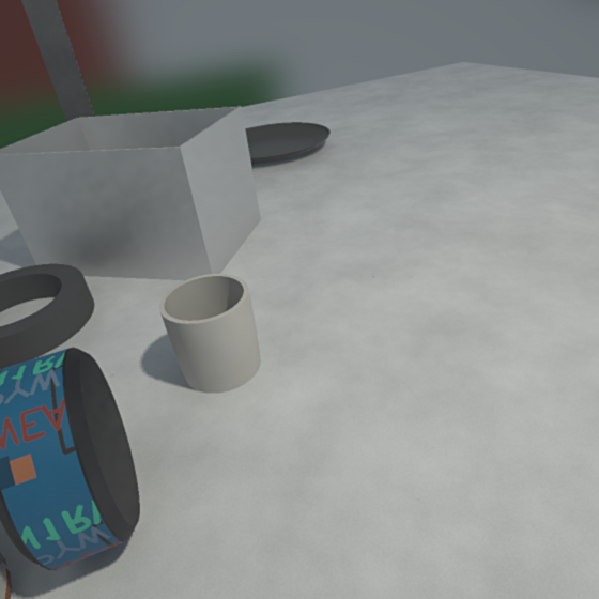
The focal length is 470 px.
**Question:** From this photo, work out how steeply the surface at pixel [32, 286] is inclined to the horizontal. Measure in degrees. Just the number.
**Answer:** 90

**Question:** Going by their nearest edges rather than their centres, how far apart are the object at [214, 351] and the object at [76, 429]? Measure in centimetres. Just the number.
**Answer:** 4.3

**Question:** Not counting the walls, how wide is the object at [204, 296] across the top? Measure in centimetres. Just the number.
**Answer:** 4.6

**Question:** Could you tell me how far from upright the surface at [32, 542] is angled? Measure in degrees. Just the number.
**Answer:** 6

